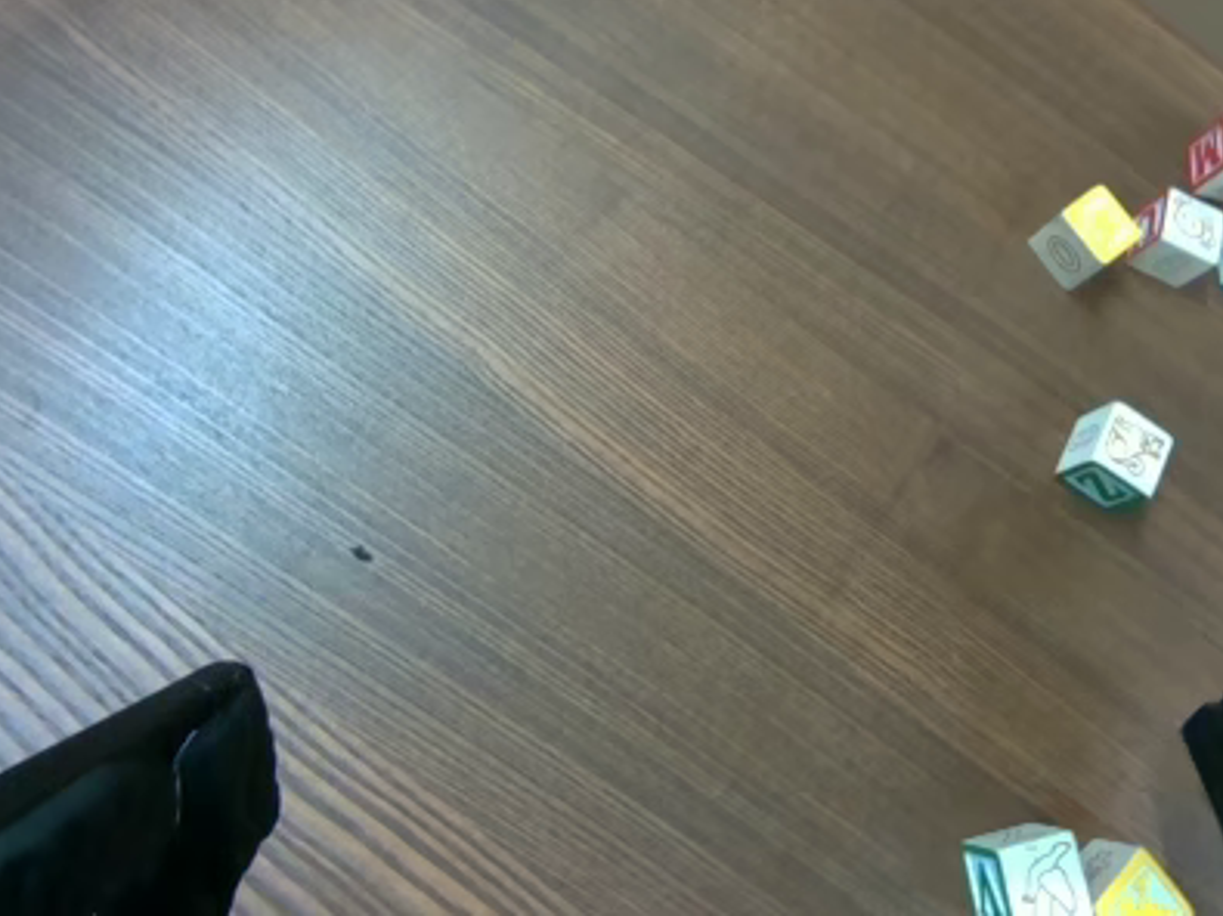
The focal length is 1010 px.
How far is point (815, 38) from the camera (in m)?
0.473
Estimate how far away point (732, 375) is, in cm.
40.1
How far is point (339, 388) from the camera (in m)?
0.357
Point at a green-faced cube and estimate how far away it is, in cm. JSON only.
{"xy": [1122, 447], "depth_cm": 40.5}
